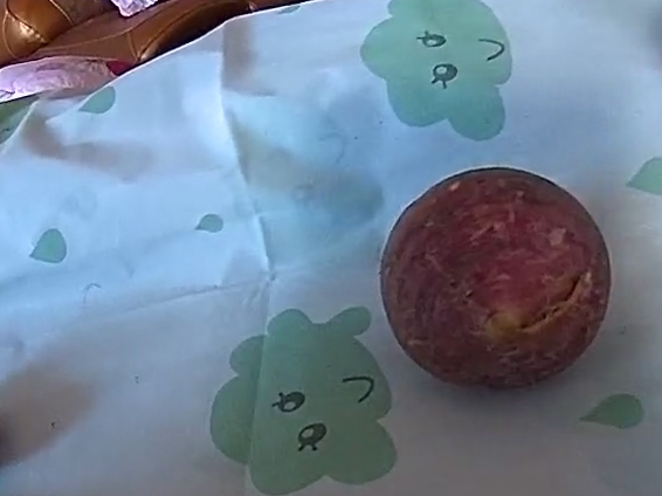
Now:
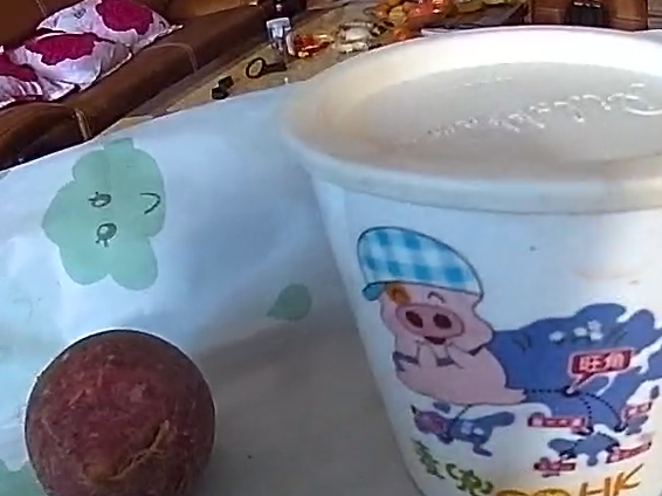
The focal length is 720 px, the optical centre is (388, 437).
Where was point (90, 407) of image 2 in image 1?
[500, 245]
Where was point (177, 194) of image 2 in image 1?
[521, 46]
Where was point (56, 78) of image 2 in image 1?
out of view
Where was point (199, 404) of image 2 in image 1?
[606, 262]
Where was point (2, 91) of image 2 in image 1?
out of view
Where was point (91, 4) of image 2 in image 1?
out of view
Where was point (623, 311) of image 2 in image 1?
out of view
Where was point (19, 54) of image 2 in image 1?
out of view
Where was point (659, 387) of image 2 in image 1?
out of view
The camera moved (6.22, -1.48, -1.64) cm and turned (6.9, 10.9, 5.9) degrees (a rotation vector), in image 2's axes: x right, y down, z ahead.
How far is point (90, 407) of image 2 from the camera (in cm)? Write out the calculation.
Same point in image 1: (500, 245)
Lens distortion: too large to triangulate
Depth ≈ 15.9 cm
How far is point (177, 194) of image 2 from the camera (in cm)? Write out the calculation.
Same point in image 1: (521, 46)
Lens distortion: too large to triangulate
Depth ≈ 22.4 cm
